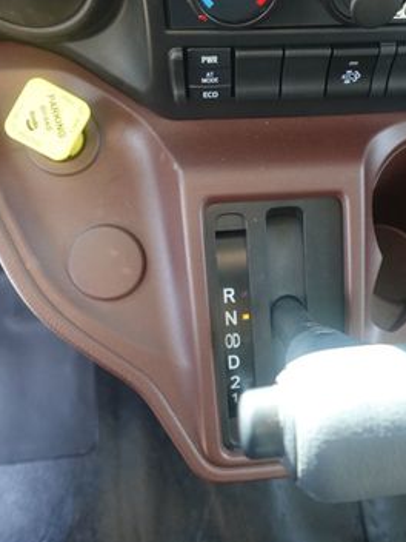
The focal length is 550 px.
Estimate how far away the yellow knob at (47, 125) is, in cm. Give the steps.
Opposite edges: (11, 106), (84, 145)
Actual size: about 5.6 cm
Apparent size = sqrt((84 - 11)^2 + (145 - 106)^2) = 83 px
Distance from the camera = focal length * actual size / apparent size = 550 * 5.6 / 83 = 37.1 cm
